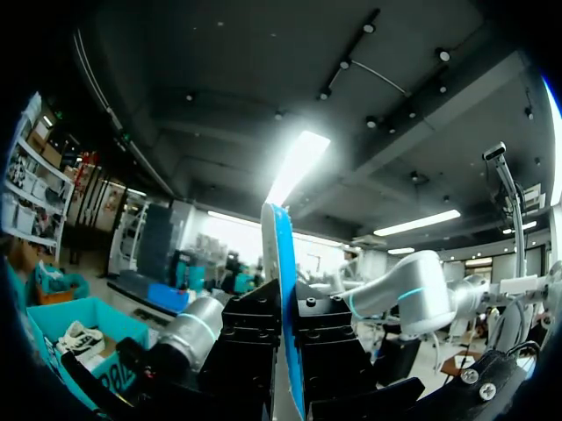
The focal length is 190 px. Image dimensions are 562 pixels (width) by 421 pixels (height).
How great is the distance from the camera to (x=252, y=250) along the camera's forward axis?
4.632m

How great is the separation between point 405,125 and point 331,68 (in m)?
0.886

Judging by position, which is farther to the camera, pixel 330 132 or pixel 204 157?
pixel 204 157

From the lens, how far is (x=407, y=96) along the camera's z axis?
1234mm

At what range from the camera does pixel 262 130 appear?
7.328ft

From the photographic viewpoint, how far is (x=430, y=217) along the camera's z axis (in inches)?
102.26

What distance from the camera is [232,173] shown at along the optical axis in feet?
10.966

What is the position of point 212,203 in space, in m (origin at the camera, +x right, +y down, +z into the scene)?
(-1.762, -0.301, 4.213)

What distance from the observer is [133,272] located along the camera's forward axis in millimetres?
1134

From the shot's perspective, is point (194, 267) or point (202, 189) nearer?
point (194, 267)

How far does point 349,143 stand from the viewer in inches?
83.81

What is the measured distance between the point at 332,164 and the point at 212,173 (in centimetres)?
233.6

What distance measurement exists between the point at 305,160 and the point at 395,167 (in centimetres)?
150.8

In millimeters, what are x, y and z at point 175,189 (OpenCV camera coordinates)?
(-2500, -578, 3615)

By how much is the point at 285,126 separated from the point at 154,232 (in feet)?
6.183

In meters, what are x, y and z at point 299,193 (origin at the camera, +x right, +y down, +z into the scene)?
(0.263, -0.432, 3.603)

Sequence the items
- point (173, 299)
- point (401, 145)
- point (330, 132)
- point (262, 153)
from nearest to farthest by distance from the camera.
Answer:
point (173, 299), point (401, 145), point (330, 132), point (262, 153)

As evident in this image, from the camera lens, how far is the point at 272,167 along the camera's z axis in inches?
115.92

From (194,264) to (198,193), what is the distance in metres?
2.900

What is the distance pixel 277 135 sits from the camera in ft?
7.497

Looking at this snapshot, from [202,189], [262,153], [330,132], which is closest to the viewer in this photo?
[330,132]

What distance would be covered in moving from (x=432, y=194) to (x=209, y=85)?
375.3 centimetres

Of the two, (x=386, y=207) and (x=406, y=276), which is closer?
(x=406, y=276)
